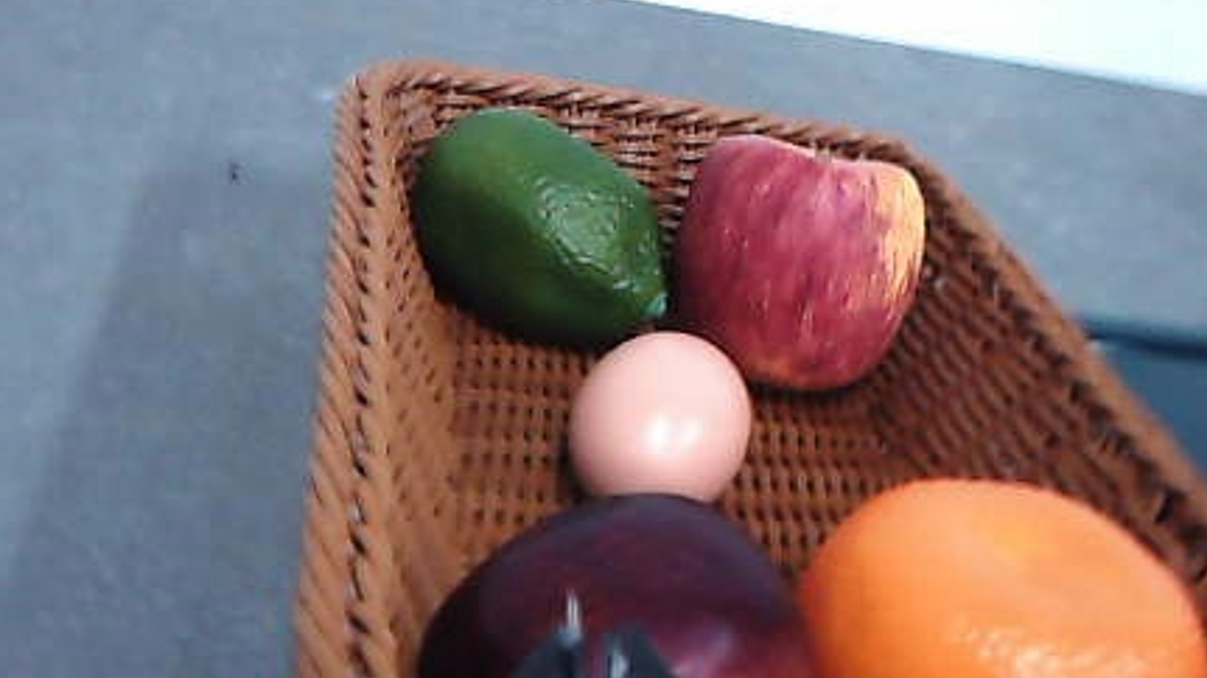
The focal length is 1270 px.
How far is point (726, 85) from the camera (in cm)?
63.8
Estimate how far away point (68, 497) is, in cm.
29.7
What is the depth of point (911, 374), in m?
0.381
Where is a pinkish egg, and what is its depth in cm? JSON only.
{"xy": [659, 416], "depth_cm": 29.2}
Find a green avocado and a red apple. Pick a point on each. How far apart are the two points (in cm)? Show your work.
Green avocado: pixel (539, 225), depth ≈ 34.9 cm
Red apple: pixel (796, 261), depth ≈ 34.2 cm
Difference in the image plane ≈ 7.1 cm
Depth difference = 34.9 - 34.2 = 0.7 cm
Distance = √(difference in the image plane² + depth difference²) = √(7.1² + 0.7²) = 7.1 cm
